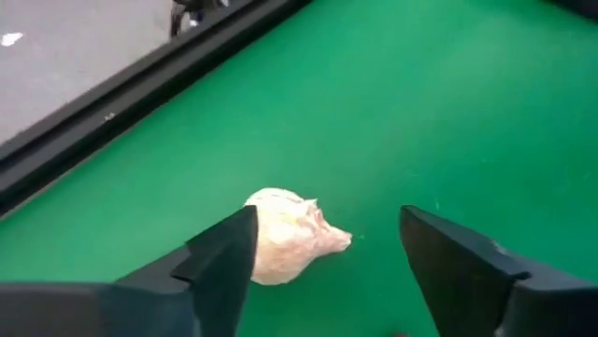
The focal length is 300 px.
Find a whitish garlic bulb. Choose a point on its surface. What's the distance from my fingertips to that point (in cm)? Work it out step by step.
Where the fingertips would meet: at (329, 224), depth ≈ 11.0 cm
Whitish garlic bulb: at (297, 238), depth ≈ 13.1 cm
Forward = object depth - fingertip depth = 13.1 - 11.0 = 2.1 cm
Right of the fingertips ≈ -1.2 cm
Down from the fingertips ≈ 1.0 cm
Distance = √(forward² + right² + down²) = √(2.1² + (-1.2)² + 1.0²) = 2.6 cm
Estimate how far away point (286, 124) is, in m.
0.185
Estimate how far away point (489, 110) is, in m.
0.218
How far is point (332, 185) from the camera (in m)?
0.181
